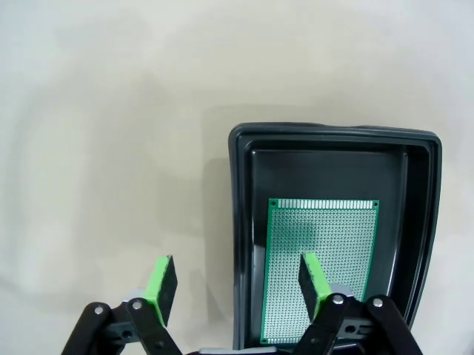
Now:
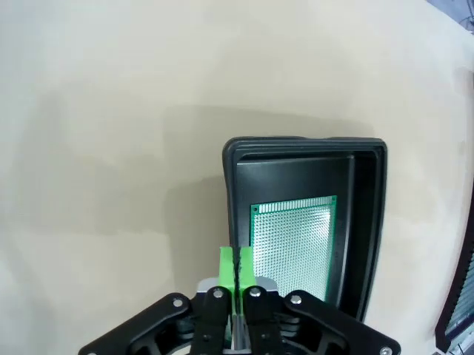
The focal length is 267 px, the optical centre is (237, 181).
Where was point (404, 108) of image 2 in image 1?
[422, 88]
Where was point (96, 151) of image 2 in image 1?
[67, 142]
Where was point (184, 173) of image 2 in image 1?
[136, 162]
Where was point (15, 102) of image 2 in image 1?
[16, 102]
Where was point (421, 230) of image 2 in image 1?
[451, 251]
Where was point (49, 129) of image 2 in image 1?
[36, 123]
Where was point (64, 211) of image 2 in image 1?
[44, 193]
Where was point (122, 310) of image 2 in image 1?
[88, 291]
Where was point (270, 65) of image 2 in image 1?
[228, 45]
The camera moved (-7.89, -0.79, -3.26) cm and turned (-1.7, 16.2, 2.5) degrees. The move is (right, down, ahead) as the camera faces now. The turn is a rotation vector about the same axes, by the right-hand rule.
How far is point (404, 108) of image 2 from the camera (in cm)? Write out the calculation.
In image 1: (422, 88)
Lens distortion: too large to triangulate
Depth ≈ 22.2 cm
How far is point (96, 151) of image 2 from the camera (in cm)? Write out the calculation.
In image 1: (67, 142)
Lens distortion: too large to triangulate
Depth ≈ 16.2 cm
